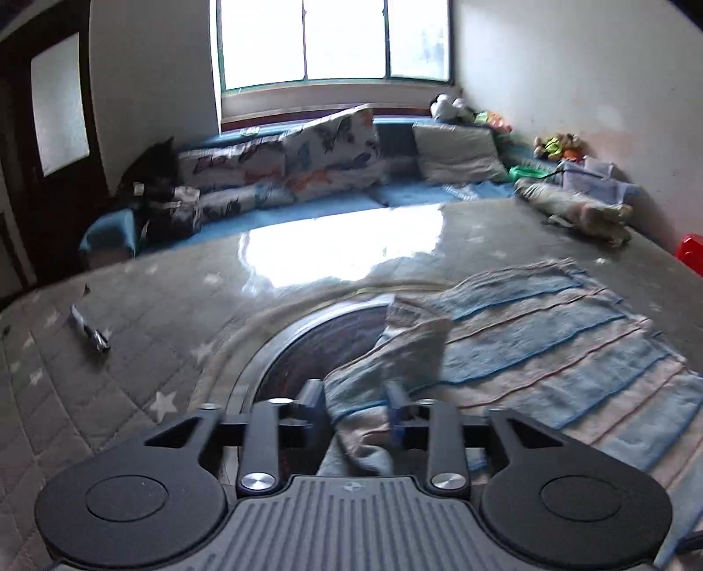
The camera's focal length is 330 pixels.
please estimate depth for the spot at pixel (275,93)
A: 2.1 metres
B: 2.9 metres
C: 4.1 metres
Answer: A
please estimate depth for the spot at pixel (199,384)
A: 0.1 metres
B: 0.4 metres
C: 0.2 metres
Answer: C
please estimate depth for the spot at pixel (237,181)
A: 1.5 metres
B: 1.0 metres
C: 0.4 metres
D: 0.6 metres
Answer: A
